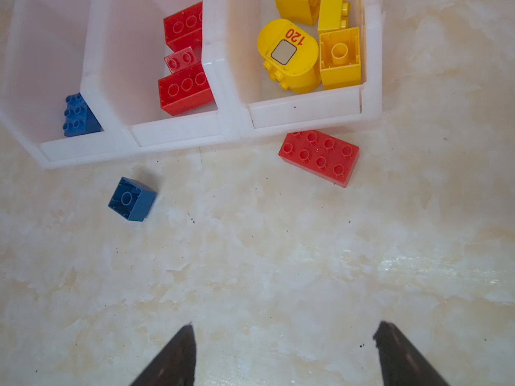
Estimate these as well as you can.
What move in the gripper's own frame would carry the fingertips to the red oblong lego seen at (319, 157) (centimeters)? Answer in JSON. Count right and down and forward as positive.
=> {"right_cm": 2.8, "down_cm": -0.8, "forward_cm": 15.3}
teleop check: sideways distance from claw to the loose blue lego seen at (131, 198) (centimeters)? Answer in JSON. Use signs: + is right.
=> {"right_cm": -15.5}
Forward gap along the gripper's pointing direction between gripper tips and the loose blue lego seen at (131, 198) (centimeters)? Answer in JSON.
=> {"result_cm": 17.7}
